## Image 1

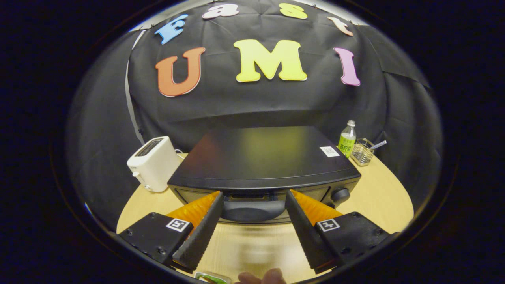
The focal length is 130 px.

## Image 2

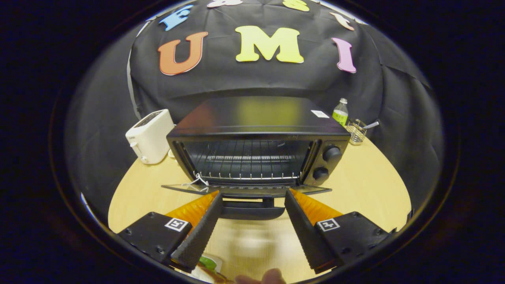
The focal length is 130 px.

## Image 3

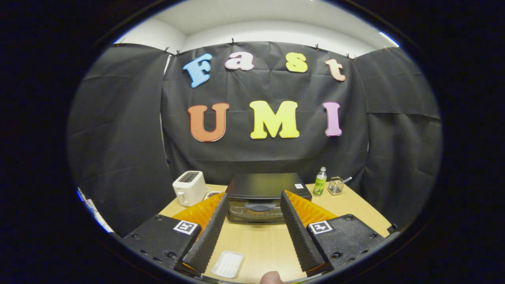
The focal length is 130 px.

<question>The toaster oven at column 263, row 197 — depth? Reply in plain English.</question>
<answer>41.0 centimeters.</answer>
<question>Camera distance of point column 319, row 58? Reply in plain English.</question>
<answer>Somewhere near 77.3 centimeters.</answer>
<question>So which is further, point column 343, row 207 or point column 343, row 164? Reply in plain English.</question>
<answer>Point column 343, row 164 is the farther one.</answer>
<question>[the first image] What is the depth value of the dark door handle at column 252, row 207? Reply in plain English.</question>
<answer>Depth: 13.2 centimeters.</answer>
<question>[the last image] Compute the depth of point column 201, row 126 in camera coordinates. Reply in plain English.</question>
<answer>It's about 84.9 centimeters away.</answer>
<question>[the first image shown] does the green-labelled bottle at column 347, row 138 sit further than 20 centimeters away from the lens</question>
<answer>yep</answer>
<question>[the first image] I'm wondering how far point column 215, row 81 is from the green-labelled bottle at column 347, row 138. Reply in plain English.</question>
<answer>Around 62.2 centimeters.</answer>
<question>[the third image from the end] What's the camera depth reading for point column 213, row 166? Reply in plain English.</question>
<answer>Point column 213, row 166 sits about 19.6 centimeters away.</answer>
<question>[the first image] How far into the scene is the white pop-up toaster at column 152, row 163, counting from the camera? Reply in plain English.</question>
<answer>It's about 29.8 centimeters away.</answer>
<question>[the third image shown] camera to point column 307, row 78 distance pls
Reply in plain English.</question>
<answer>83.2 centimeters, roughly.</answer>
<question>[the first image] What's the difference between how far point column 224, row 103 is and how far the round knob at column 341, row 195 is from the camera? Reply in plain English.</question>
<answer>Something like 40.3 centimeters.</answer>
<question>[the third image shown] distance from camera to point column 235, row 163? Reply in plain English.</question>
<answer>That's 86.9 centimeters.</answer>
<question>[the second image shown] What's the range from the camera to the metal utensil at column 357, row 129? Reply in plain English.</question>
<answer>That's 42.5 centimeters.</answer>
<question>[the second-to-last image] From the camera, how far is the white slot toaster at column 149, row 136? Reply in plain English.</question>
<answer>Around 29.9 centimeters.</answer>
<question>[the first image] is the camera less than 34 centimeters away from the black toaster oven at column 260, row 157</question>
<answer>yep</answer>
